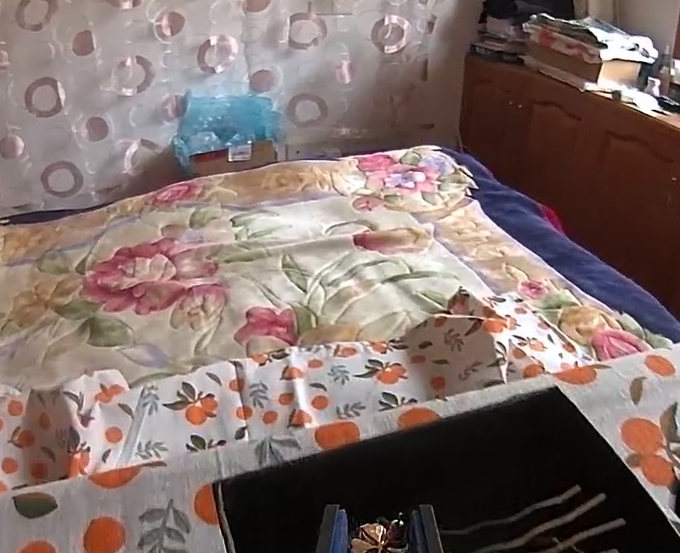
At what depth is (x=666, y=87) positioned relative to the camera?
4.742ft

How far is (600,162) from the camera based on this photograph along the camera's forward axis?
1.474m

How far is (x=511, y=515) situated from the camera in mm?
167

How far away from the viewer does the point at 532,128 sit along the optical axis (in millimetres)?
1754

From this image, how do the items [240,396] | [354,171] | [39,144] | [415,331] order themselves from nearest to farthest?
[240,396]
[415,331]
[354,171]
[39,144]

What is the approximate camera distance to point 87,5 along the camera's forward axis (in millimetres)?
1453

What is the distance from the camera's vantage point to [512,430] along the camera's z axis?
0.172 m

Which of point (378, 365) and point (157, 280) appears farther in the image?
point (157, 280)

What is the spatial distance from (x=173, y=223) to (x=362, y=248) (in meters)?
0.422

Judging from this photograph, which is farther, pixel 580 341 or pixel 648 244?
pixel 648 244

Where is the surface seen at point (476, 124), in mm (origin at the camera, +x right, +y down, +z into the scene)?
(543, -647, 2062)

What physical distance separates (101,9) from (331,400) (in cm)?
160.1

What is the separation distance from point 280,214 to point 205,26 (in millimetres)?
1017

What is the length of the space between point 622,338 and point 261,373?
553 mm

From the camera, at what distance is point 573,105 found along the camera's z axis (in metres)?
1.537

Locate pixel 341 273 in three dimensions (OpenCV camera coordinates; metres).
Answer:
(0.002, -0.005, 0.897)

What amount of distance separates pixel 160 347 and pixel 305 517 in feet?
2.047

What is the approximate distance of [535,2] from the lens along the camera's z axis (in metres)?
1.709

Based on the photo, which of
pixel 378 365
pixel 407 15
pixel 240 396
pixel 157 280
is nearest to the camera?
pixel 240 396

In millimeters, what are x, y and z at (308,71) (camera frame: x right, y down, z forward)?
(-124, -773, 1860)

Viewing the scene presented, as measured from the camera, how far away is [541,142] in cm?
172.3

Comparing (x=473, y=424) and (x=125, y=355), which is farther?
(x=125, y=355)

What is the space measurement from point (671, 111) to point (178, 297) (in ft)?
4.985
